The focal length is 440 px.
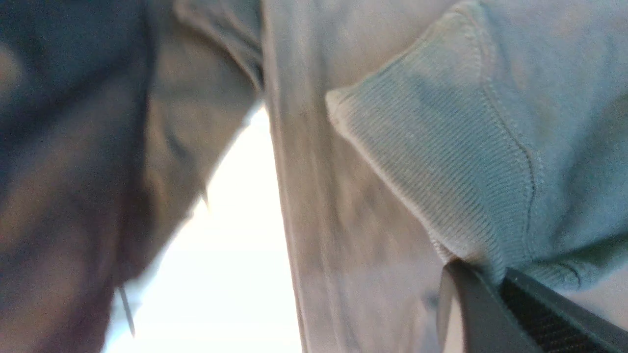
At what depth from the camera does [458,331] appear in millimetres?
100

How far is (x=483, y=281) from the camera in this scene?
10.4 centimetres

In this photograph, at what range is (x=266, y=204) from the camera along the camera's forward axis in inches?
7.86

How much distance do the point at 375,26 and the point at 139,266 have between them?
14.5 cm

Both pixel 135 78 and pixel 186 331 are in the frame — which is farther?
pixel 186 331

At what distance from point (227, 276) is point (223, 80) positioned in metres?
0.09

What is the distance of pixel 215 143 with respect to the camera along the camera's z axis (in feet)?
0.63

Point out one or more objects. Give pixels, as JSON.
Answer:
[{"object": "ribbed cuff", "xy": [442, 147]}]

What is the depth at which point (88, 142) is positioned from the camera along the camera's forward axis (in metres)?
0.17

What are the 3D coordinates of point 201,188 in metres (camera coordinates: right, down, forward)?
(-0.051, 0.003, 0.196)

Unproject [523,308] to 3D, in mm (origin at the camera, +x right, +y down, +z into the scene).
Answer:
(45, 27, 96)

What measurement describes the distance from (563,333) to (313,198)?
11.6 cm

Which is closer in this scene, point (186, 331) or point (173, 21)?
point (173, 21)

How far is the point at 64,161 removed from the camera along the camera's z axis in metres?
0.17

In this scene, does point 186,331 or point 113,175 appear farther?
point 186,331

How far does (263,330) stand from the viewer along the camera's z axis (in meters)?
0.21

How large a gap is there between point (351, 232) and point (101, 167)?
0.10 meters

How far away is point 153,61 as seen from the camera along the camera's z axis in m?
0.18
